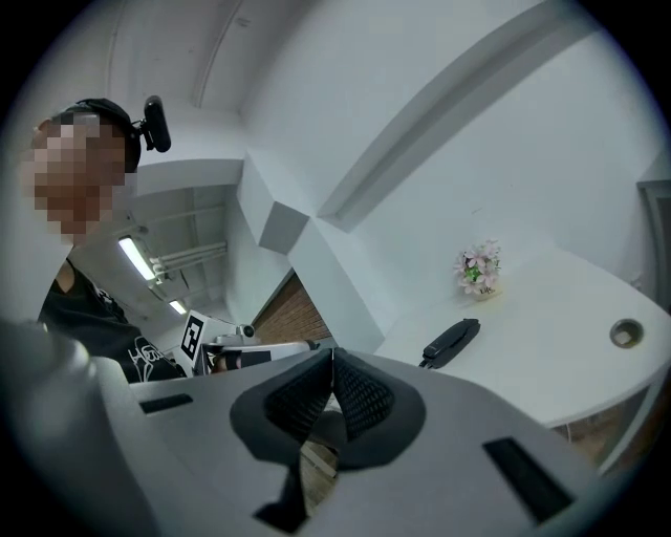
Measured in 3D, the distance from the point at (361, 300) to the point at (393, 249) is 29.5 cm.
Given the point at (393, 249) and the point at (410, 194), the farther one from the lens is the point at (393, 249).
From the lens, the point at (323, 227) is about 80.4 cm away.
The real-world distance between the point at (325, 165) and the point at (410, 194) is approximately 41.2 cm.
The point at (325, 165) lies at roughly 67.2 cm from the camera.
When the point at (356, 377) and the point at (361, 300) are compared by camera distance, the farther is the point at (361, 300).
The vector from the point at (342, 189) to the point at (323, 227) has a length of 21.1 cm.
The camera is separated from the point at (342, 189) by 71.4 cm.
